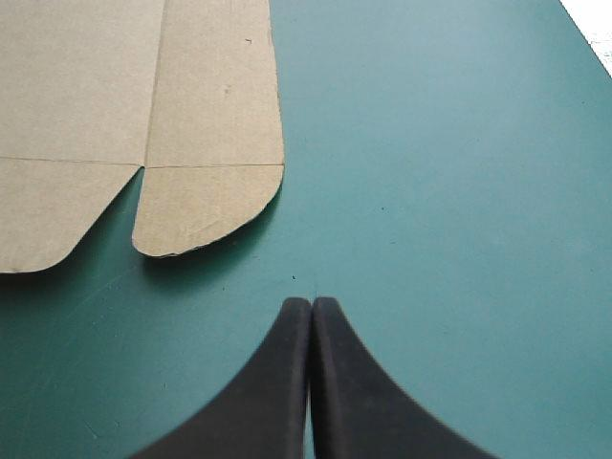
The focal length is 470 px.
Question: depth from camera for pixel (248, 18)
[centimetres] Roughly is fine. Answer in a sentence.
Answer: Its depth is about 45 cm.

Question: distance between pixel (561, 28) and pixel (64, 64)? [centimetres] Roughly is fine. Tell me briefly.
Answer: roughly 46 cm

Question: Given pixel (610, 357) and pixel (64, 64), return the one closer to the camera. Answer in a sentence.
Answer: Pixel (610, 357) is nearer the lens.

Question: distance camera pixel (561, 28)
[centimetres] Roughly is fine. Answer in a sentence.
Answer: I'd say 47 cm.

